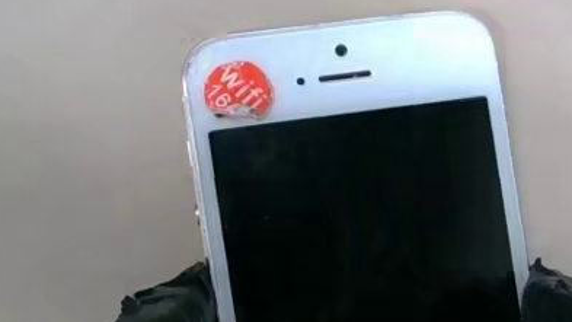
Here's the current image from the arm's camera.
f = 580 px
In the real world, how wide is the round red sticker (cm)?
1.2 cm

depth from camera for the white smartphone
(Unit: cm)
9.9 cm

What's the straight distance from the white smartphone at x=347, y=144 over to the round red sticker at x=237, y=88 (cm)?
2.1 cm

